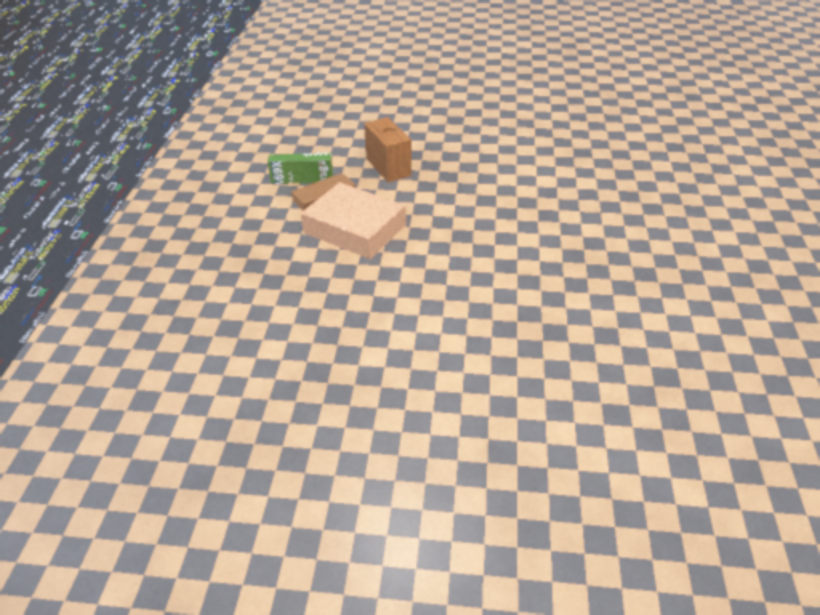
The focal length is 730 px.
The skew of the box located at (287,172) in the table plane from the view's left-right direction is 2°.
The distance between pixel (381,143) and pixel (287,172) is 115 millimetres.
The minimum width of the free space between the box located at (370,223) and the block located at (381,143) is 61 millimetres.
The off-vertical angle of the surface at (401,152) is 0°.
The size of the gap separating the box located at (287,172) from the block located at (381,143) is 50 millimetres.
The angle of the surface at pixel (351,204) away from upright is 90°.
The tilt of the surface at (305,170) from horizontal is 90°.
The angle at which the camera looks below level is 42°.
